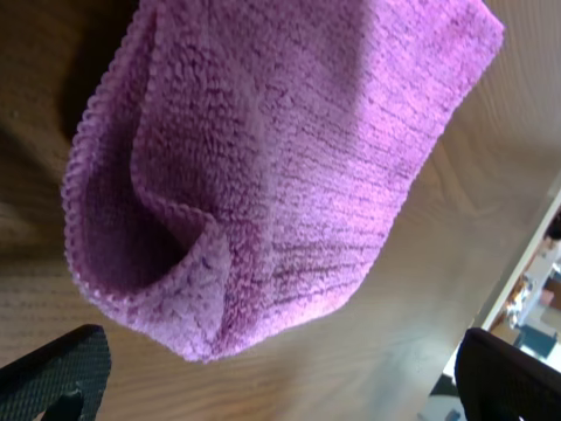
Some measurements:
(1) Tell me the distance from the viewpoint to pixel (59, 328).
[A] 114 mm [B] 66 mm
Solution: A
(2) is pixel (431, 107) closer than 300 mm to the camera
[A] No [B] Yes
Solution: B
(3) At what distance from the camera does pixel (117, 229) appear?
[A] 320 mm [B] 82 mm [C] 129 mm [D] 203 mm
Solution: B
